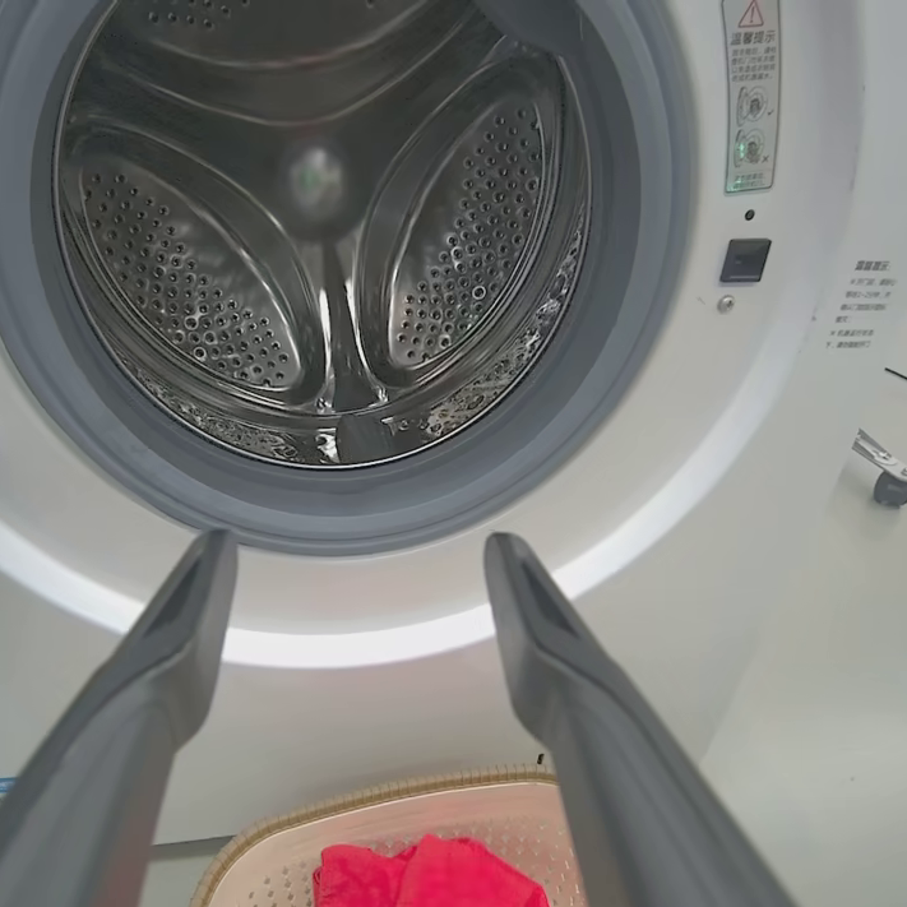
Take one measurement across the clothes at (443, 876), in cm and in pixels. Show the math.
Real size ~ 13.0 cm
Opposite edges: (311, 876), (528, 876)
Size in the image = 528 - 311 = 217 px
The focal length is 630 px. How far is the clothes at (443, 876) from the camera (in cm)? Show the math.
Depth = focal length * real size / size in the image = 630 * 13.0 / 217 = 37.7 cm
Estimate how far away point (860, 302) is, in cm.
29.6
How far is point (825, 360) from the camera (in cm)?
31.1
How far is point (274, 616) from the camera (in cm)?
38.8
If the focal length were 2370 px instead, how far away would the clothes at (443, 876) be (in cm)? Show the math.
Depth = focal length * real size / size in the image = 2370 * 13.0 / 217 = 142.0 cm
